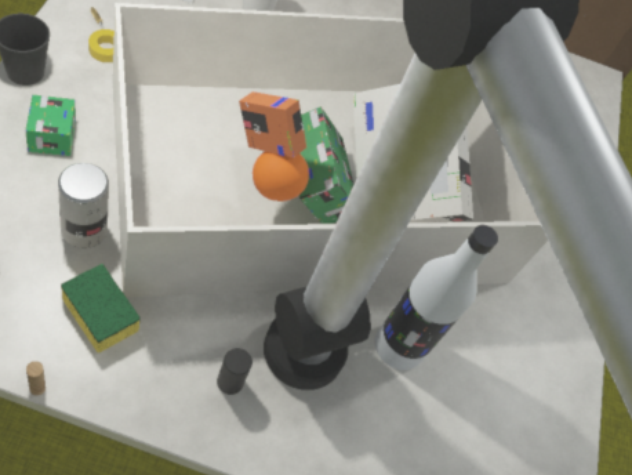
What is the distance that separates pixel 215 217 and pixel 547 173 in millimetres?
713

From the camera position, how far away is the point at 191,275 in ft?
3.483

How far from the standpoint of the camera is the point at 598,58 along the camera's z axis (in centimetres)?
160.1

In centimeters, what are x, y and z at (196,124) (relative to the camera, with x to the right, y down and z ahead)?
(-19.6, -18.4, 127.3)

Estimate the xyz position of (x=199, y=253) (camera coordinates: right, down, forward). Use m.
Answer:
(-0.152, 0.020, 1.015)

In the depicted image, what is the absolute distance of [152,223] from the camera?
1154 millimetres

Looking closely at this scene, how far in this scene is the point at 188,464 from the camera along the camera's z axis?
0.998 metres

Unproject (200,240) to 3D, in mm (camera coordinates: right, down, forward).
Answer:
(-147, 4, 990)

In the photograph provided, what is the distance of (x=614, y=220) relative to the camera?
0.528 m

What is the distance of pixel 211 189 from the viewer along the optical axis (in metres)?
1.211

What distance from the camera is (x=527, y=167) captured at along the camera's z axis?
556 mm

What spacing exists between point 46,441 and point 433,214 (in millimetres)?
1118

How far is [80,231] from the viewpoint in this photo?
1.065 m

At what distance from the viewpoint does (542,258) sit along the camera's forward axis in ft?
4.265
